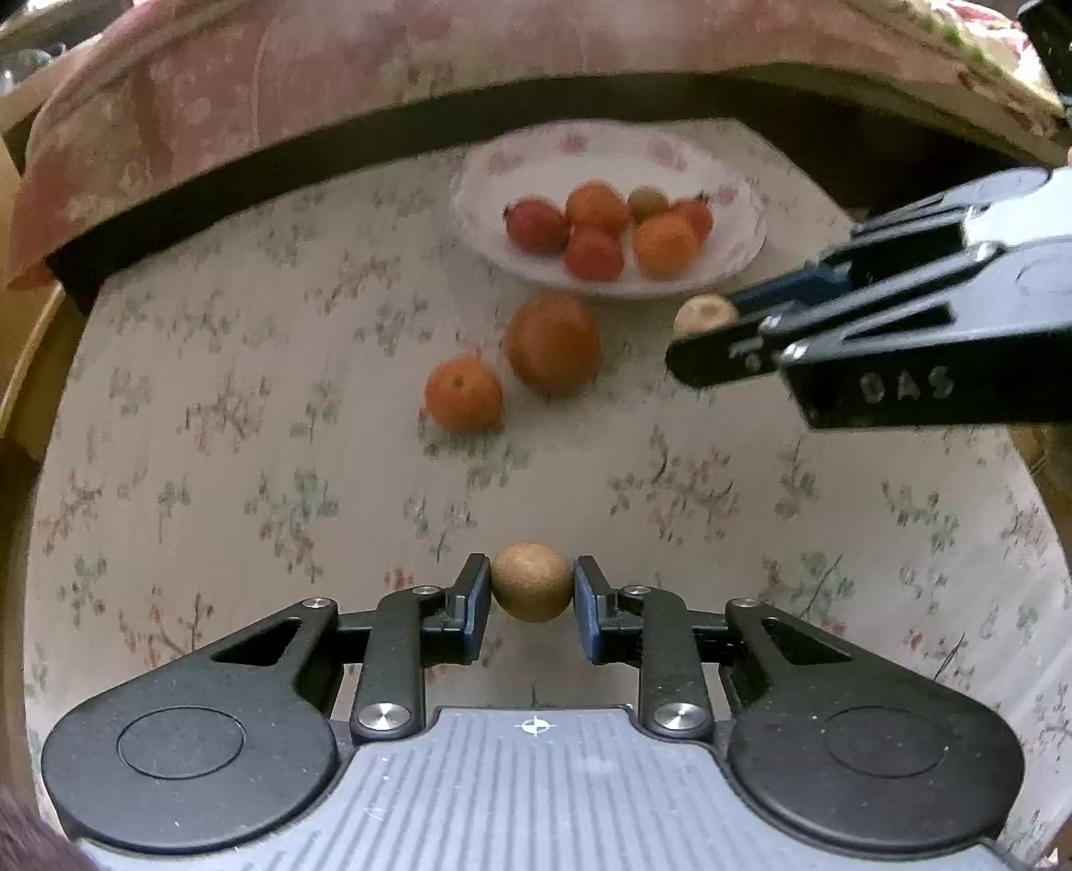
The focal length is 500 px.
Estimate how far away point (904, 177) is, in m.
0.454
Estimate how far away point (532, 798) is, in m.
0.046
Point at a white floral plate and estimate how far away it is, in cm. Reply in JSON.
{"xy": [545, 161], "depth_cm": 29.9}
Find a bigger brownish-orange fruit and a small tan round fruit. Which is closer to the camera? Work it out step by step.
Bigger brownish-orange fruit: at (553, 337), depth ≈ 19.9 cm
Small tan round fruit: at (530, 575), depth ≈ 14.5 cm
Depths: 14.5 < 19.9
Answer: small tan round fruit
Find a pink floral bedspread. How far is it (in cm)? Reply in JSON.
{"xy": [195, 116], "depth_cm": 24.0}
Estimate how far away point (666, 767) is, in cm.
5.0
